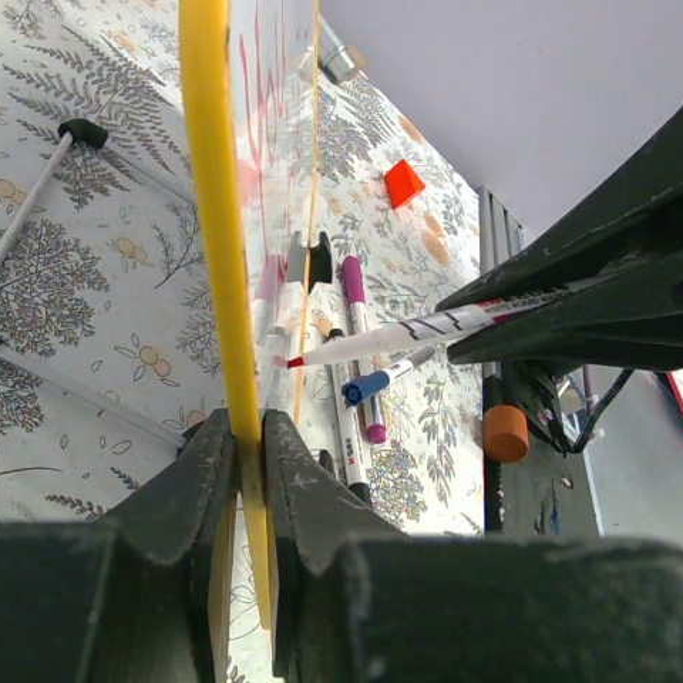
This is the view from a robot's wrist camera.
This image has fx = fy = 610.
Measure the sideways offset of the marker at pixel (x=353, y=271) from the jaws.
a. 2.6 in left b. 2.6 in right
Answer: b.
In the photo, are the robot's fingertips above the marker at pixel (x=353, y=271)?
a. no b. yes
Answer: a.
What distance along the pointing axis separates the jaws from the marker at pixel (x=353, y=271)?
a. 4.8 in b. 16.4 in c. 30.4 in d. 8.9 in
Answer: d.
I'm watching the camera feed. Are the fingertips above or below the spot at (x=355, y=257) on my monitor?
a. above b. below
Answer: b.
